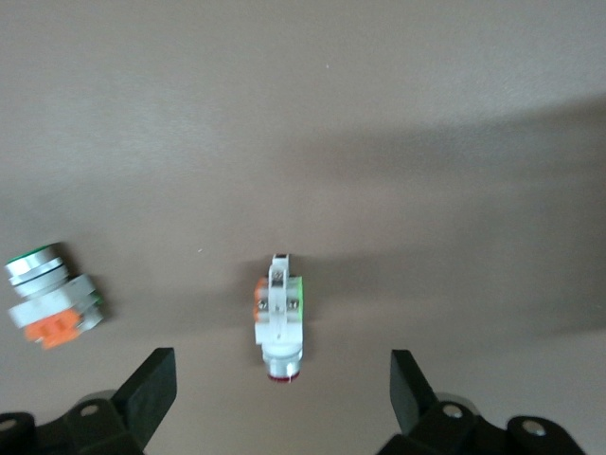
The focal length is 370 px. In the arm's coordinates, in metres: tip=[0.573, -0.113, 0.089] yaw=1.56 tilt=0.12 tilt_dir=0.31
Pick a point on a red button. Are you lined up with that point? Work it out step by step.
Red button: pixel (279, 319)
Spot straight below the gripper: (285, 311)
Offset right in the picture ≈ -0.004 m
Offset up in the picture ≈ -0.005 m
Picture right, in the arm's axes = (cos(yaw), sin(yaw)) = (cos(1.56), sin(1.56)) = (0.011, 1.000)
Picture up, in the arm's axes = (-sin(yaw), cos(yaw)) = (-1.000, 0.011)
Move = offset right · picture right + offset up · picture up = -0.004 · (0.011, 1.000) + (-0.005) · (-1.000, 0.011) = (0.005, -0.004) m
Goal = tip + move = (0.573, -0.113) + (0.005, -0.004) = (0.578, -0.117) m
Distance to move = √(0.005² + (-0.004)²) = 0.006 m
Lined up (within 0.02 m)? 0.006 < 0.02, so yes
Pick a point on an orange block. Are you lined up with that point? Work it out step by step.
Orange block: pixel (56, 327)
Spot straight below the gripper: (285, 311)
Offset right in the picture ≈ -0.149 m
Offset up in the picture ≈ -0.011 m
Picture right, in the arm's axes = (cos(yaw), sin(yaw)) = (cos(1.56), sin(1.56)) = (0.011, 1.000)
Picture up, in the arm's axes = (-sin(yaw), cos(yaw)) = (-1.000, 0.011)
Move = offset right · picture right + offset up · picture up = -0.149 · (0.011, 1.000) + (-0.011) · (-1.000, 0.011) = (0.009, -0.149) m
Goal = tip + move = (0.573, -0.113) + (0.009, -0.149) = (0.582, -0.262) m
Distance to move = √(0.009² + (-0.149)²) = 0.149 m
Lined up (within 0.02 m)? 0.149 ≥ 0.02, so no
